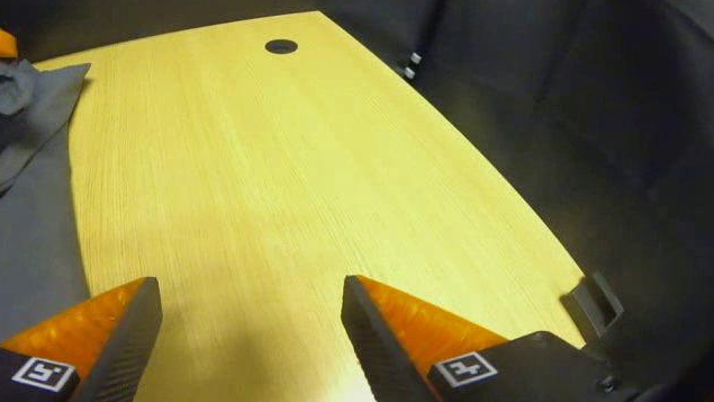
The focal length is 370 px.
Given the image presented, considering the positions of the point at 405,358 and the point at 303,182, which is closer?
the point at 405,358

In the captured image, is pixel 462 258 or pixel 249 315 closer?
pixel 249 315

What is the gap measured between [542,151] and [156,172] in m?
0.726

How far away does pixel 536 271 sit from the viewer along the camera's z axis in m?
0.334

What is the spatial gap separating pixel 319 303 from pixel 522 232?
0.225 m

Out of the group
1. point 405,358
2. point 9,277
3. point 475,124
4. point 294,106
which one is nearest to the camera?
point 405,358

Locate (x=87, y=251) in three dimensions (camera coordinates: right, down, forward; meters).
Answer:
(-0.239, 0.067, 0.263)

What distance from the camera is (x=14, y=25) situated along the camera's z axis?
0.995ft

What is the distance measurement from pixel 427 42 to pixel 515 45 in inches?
8.39

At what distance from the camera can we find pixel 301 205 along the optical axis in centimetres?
34.3

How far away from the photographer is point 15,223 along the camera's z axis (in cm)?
23.5

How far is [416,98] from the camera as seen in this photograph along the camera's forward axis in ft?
1.559

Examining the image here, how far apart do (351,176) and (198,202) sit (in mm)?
157

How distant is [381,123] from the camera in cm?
43.2

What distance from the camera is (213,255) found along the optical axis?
29.4 cm

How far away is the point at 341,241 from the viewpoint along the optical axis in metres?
0.325

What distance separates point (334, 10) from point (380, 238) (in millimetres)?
544

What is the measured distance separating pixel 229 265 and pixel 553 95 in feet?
2.227

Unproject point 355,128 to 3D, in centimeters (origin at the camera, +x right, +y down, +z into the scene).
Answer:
(0.0, -9.5, 42.0)

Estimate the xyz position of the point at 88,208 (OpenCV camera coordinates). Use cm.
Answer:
(-26.3, 2.2, 28.9)

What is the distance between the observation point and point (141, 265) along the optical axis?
0.271 metres

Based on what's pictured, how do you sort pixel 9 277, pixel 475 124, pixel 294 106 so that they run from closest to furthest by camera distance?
pixel 9 277 < pixel 294 106 < pixel 475 124

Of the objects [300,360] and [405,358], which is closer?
[405,358]
